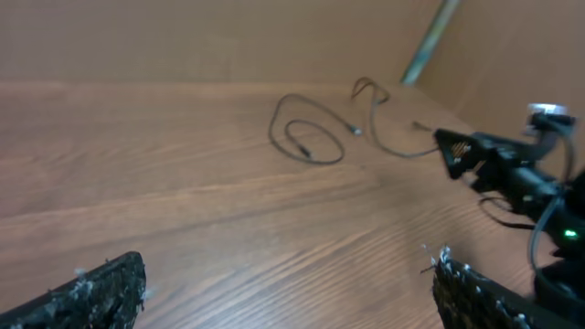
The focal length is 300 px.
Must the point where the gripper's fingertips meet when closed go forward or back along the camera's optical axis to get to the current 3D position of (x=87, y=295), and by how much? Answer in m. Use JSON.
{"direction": "back", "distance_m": 0.026}

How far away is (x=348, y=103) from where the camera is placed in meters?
0.887

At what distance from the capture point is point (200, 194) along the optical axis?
494 millimetres

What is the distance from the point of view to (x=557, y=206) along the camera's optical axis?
13.77 inches

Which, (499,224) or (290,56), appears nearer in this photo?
(499,224)

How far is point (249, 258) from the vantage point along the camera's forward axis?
430 mm

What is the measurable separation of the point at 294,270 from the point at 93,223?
11.39 inches

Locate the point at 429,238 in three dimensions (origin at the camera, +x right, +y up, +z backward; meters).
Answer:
(0.253, -0.136, -0.550)

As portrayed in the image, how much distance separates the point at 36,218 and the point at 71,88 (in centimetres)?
34.9

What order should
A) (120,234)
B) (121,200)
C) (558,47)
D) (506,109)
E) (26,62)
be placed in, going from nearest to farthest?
(120,234)
(121,200)
(26,62)
(558,47)
(506,109)

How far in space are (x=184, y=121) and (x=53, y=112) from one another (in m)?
0.232

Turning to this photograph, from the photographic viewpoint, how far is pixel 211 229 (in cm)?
44.8

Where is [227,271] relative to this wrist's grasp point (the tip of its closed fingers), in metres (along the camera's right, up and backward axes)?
(-0.090, -0.112, -0.310)

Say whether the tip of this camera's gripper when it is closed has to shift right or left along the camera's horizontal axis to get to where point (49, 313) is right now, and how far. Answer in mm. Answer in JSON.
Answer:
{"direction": "left", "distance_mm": 48}

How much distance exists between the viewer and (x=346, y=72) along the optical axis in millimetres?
979

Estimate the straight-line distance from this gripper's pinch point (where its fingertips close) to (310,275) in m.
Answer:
0.361

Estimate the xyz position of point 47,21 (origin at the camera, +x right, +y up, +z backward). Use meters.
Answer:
(-0.474, 0.277, -0.568)

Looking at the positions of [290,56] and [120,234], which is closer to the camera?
[120,234]

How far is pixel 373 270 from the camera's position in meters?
0.465

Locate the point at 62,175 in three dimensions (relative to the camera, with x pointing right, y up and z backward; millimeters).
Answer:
(-357, -15, -454)

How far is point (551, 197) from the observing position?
0.356 meters

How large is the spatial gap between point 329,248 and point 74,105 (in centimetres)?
56.0

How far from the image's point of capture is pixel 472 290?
76 millimetres

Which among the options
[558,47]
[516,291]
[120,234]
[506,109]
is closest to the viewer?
[120,234]

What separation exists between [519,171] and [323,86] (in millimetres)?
642

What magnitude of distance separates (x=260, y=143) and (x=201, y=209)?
21.5 cm

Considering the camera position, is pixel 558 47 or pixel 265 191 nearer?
pixel 265 191
